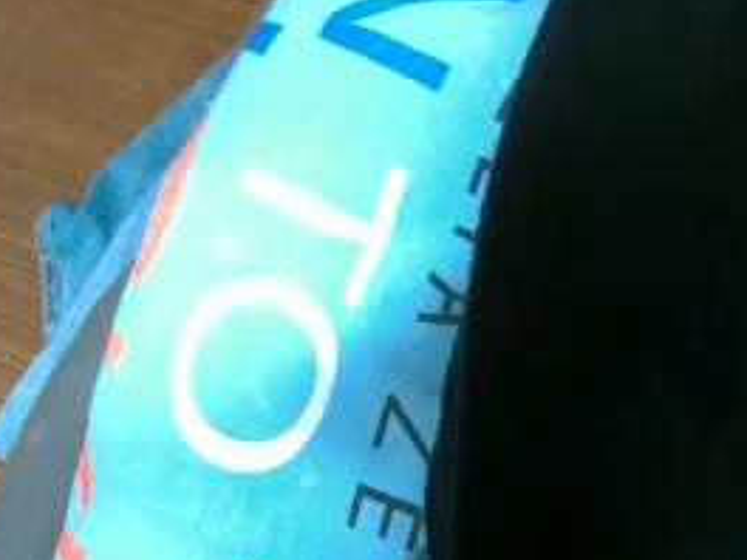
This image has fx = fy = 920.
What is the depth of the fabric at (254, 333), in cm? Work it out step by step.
Physical span ≈ 6.4 cm
Endpoints: (122, 301), (443, 380)
Span in pixels = √((443 - 122)² + (380 - 301)²) = 331 px
Distance from the camera = focal length · physical span / span in pixels = 920 · 6.4 / 331 = 17.8 cm
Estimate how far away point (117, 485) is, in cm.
17.1
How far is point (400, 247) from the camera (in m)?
0.170
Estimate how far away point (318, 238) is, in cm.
17.1
